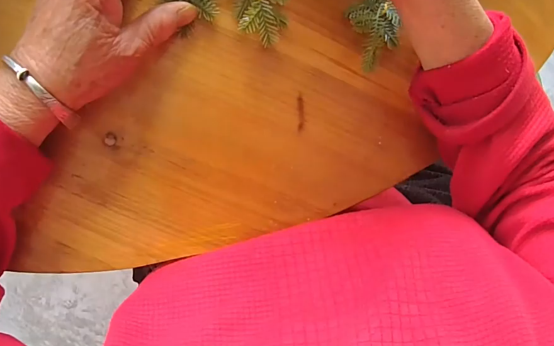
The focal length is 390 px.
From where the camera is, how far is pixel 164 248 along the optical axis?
0.240m

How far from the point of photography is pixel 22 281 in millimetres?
895

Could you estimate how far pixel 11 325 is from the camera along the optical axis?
89.3 centimetres

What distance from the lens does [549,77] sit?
111.0cm

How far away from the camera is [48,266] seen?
22.4 cm

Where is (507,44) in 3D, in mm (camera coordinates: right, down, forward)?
(134, -70, 185)

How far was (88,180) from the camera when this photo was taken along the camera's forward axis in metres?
0.227

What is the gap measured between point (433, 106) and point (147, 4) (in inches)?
7.63

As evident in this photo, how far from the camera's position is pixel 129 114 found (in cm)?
22.7

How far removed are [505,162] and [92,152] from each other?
263mm

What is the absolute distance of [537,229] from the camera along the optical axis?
0.205m

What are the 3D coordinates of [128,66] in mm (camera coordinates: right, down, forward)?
(-80, -58, 195)

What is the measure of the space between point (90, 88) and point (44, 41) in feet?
0.118

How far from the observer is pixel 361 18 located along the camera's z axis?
23.2cm

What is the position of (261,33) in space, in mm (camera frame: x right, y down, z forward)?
(-8, -85, 227)
